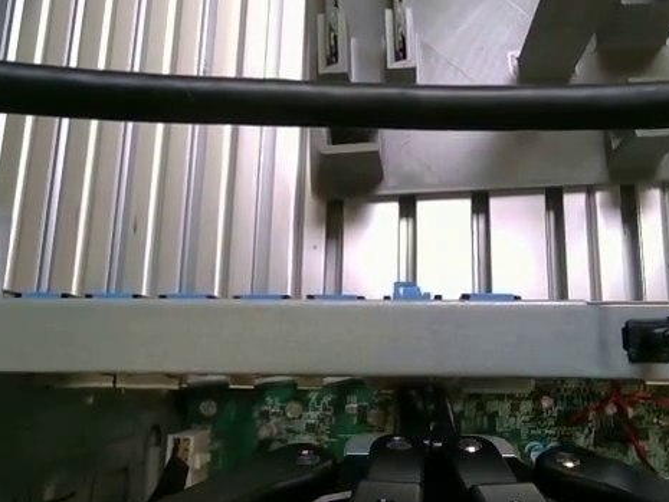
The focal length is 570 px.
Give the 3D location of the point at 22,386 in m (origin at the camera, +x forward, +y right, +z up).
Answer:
(0.172, -0.092, -0.040)

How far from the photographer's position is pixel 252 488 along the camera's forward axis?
0.323 ft

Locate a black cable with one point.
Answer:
[379, 104]

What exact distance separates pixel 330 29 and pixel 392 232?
0.113 m

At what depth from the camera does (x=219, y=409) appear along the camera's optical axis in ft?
0.912

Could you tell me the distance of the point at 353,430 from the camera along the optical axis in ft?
0.880

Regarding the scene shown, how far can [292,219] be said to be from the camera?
0.312m

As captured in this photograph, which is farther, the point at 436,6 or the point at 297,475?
the point at 436,6

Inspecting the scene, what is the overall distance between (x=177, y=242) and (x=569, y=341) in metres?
0.240

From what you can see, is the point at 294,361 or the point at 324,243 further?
the point at 324,243

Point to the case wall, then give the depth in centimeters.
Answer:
(350, 334), 12.4 centimeters

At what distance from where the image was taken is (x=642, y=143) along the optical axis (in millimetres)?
263

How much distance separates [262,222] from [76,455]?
0.491 feet

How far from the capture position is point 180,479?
0.225 m

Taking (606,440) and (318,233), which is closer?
(606,440)

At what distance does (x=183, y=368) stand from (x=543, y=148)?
0.781 ft

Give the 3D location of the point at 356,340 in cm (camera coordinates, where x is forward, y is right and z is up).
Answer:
(12.4, 0.5, -1.9)

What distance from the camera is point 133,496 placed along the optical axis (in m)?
0.246

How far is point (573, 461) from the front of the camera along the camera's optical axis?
10.7cm
